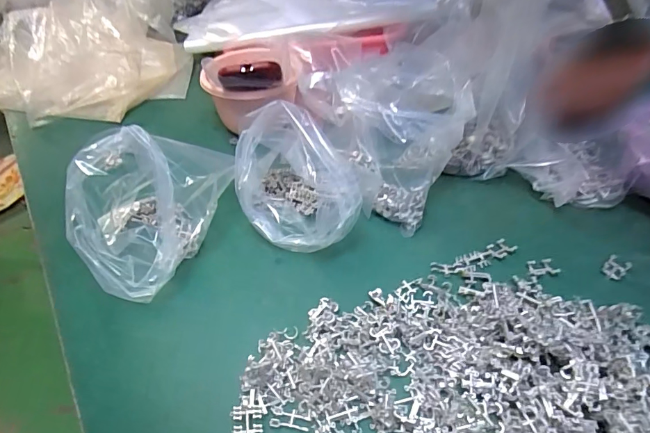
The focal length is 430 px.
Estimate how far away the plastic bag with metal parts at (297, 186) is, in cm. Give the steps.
Edges: (293, 103), (294, 252)
True span ≈ 16.8 cm
Apparent span = √((294 − 293)² + (252 − 103)²) = 149 px
Distance from the camera = focal length × true span / apparent span = 430 × 16.8 / 149 = 48.5 cm
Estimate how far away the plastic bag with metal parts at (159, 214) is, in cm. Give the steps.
Edges: (138, 125), (138, 302)
True span ≈ 19.4 cm
Apparent span = 302 − 125 = 177 px
Distance from the camera = focal length × true span / apparent span = 430 × 19.4 / 177 = 47.1 cm
